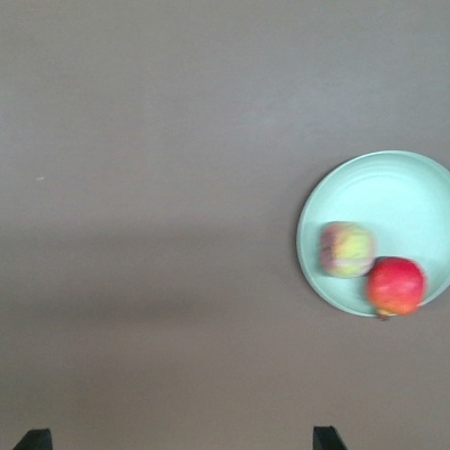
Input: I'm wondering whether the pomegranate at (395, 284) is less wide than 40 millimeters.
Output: no
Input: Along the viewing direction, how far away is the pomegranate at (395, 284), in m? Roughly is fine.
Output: 0.55 meters
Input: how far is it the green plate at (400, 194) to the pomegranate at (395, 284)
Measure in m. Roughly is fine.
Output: 0.13 meters
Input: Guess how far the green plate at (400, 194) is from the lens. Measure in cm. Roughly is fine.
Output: 59 centimeters
